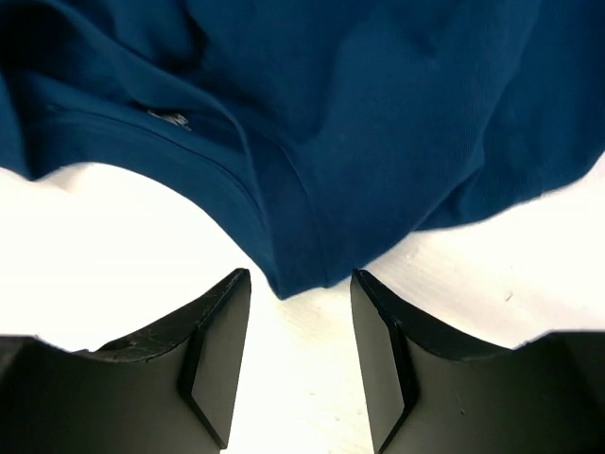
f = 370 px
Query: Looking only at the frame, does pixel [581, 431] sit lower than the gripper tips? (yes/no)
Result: Yes.
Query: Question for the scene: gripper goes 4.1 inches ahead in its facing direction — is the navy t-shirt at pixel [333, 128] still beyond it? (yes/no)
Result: No.
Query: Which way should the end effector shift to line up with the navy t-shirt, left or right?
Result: right
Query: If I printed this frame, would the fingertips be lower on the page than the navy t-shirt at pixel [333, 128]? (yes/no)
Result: Yes.
